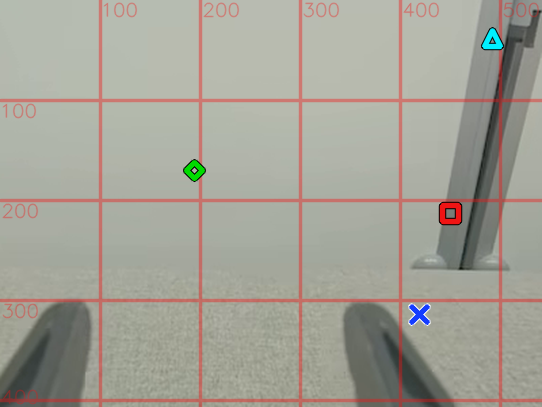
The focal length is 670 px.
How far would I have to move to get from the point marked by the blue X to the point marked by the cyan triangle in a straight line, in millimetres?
398 millimeters
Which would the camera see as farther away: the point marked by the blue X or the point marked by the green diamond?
the point marked by the green diamond
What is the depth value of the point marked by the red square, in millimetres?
767 millimeters
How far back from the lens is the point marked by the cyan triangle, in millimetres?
693 millimeters
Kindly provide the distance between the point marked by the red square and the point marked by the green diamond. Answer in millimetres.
293 millimeters
